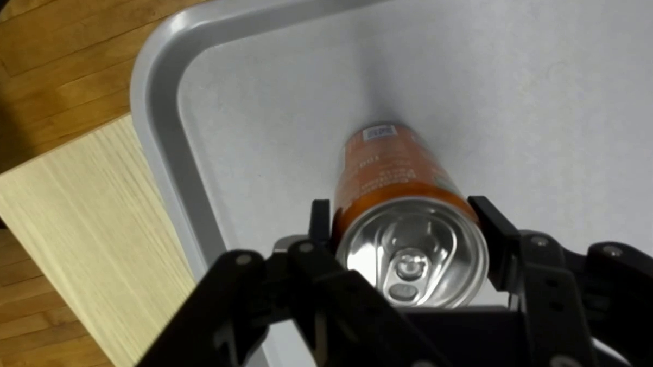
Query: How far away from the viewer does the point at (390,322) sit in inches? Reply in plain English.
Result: 3.2 in, roughly.
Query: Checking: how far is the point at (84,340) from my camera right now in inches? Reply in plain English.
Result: 50.0 in.
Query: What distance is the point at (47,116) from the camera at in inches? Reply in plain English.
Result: Its depth is about 39.6 in.
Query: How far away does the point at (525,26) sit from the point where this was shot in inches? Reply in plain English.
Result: The camera is 8.0 in from the point at (525,26).
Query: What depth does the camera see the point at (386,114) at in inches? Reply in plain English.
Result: The depth is 8.9 in.
